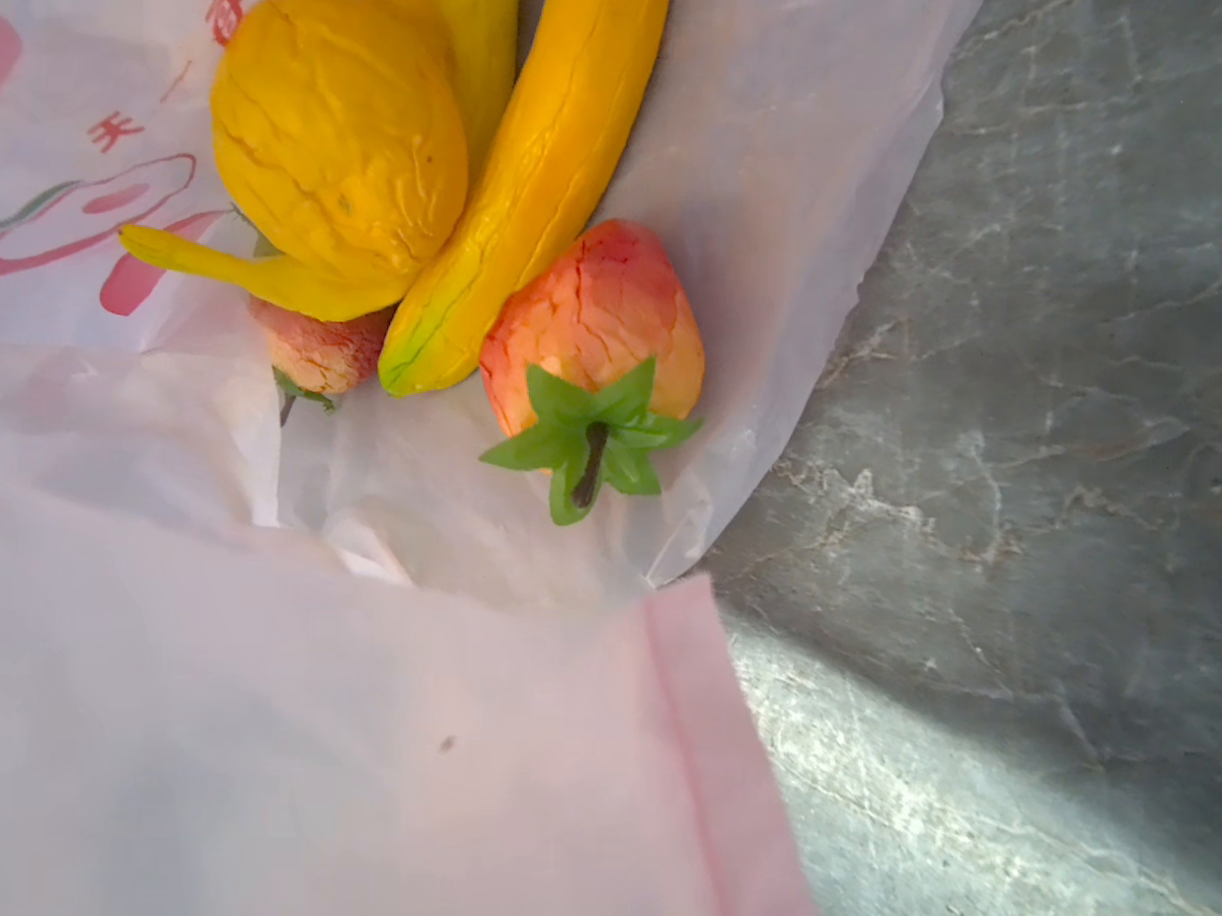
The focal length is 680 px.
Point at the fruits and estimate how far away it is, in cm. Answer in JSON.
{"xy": [466, 246], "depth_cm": 19.3}
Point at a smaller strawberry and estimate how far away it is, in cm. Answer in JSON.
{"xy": [319, 353], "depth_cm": 24.1}
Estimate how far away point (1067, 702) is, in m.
0.138
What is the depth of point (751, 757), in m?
0.180
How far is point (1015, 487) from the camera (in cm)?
14.3
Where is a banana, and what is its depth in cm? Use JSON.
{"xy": [562, 140], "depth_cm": 18.5}
